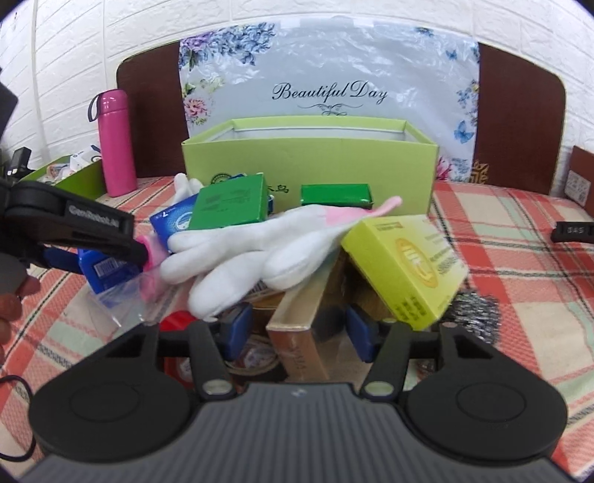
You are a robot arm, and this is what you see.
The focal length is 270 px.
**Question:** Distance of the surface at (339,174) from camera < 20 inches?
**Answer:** yes

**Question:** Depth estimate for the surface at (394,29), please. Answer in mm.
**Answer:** 296 millimetres

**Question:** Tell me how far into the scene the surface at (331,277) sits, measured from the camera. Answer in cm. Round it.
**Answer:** 15 centimetres

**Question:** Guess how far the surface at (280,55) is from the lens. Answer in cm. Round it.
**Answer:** 34 centimetres

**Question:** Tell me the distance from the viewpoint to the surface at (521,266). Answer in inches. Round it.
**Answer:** 9 inches

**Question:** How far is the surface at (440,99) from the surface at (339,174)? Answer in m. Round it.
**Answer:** 0.24 metres

